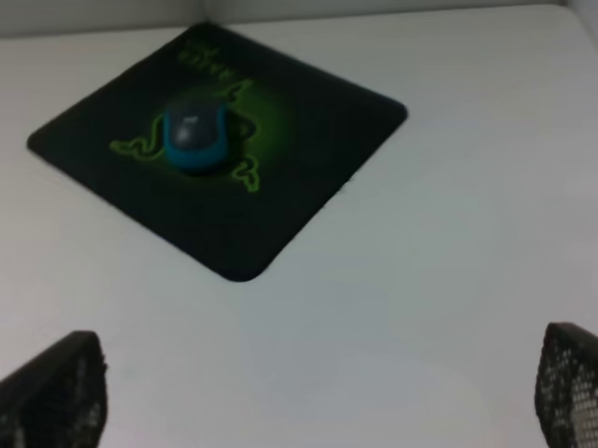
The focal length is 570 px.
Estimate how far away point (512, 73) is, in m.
0.590
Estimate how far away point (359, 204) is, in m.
0.480
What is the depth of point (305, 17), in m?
0.659
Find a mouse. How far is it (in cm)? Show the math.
Location: (196, 133)
Edges: (193, 101), (198, 172)
Size in the image = sqrt((198 - 193)**2 + (172 - 101)**2) = 71 px
Real size ~ 6.4 cm
Depth = focal length * real size / size in the image = 570 * 6.4 / 71 = 51.4 cm
